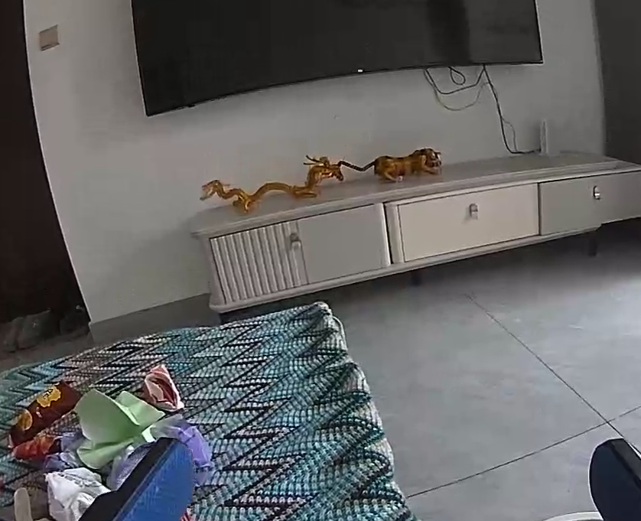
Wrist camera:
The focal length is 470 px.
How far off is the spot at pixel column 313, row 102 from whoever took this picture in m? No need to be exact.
around 1.7m
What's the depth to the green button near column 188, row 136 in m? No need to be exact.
I don't see a green button.
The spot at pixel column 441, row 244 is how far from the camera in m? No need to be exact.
around 1.6m
